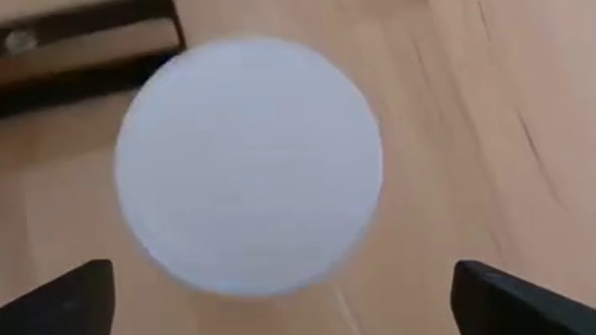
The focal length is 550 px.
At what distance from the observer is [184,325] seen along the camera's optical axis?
14.1 centimetres

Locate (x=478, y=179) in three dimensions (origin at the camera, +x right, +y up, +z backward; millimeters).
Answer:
(50, -3, -157)

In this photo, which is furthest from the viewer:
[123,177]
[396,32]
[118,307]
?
[396,32]

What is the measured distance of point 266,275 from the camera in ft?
0.263

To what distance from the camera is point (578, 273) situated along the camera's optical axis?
0.153 m

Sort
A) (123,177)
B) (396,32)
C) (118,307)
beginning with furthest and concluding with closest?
1. (396,32)
2. (118,307)
3. (123,177)

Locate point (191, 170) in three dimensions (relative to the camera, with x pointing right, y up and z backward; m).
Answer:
(-0.017, -0.001, -0.084)

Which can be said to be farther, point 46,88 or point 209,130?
point 46,88

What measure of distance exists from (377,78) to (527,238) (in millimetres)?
60

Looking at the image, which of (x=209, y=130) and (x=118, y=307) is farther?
(x=118, y=307)

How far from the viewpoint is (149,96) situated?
87 mm

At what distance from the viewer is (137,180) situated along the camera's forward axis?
8.2 cm

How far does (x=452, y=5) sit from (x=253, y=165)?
111 mm

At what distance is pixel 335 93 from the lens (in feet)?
0.292

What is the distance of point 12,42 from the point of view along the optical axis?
4.71 inches

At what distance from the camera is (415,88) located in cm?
16.3

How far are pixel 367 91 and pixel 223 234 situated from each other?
0.092m

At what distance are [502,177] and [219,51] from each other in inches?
3.91

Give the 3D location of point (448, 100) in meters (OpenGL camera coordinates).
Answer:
(0.042, 0.019, -0.163)

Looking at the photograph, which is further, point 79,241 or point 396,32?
point 396,32

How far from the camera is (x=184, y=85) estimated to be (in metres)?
0.088

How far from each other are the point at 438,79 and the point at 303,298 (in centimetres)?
7.4
